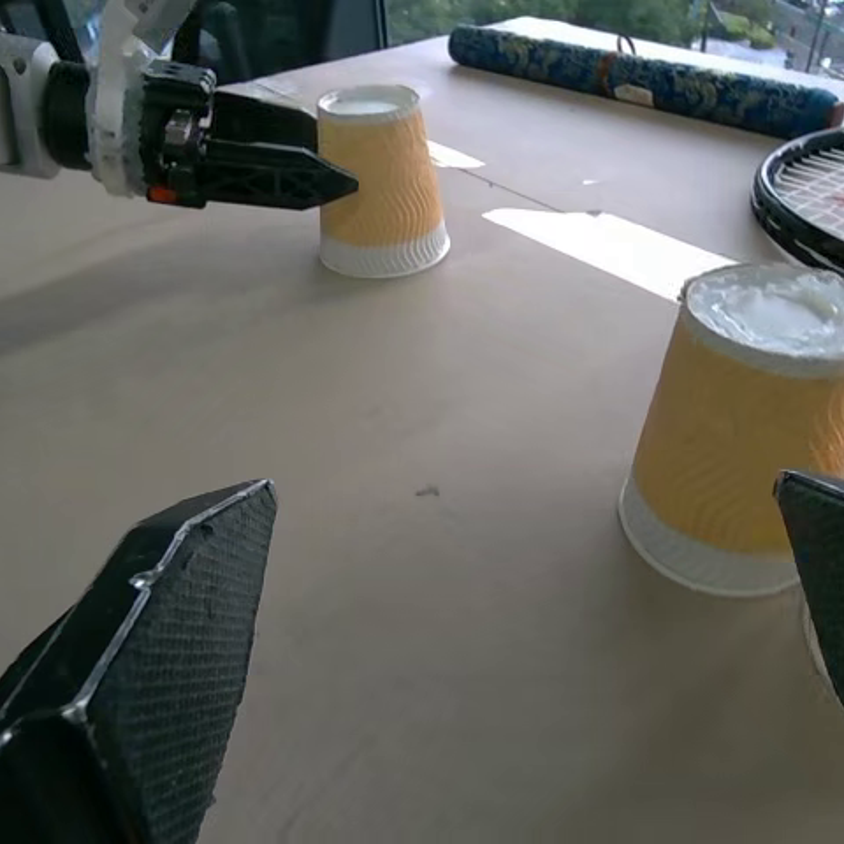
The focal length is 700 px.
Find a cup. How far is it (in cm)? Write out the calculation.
Position in the image: (378, 232)
Edge pixels: (382, 85), (385, 276)
Size in pixels = √((385 − 382)² + (276 − 85)²) = 191 px
Real size ≈ 9.3 cm
Distance = focal length × real size ÷ size in pixels = 700 × 9.3 ÷ 191 = 34.1 cm
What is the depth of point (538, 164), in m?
0.463
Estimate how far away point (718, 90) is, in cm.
49.2
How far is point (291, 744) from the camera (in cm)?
18.5
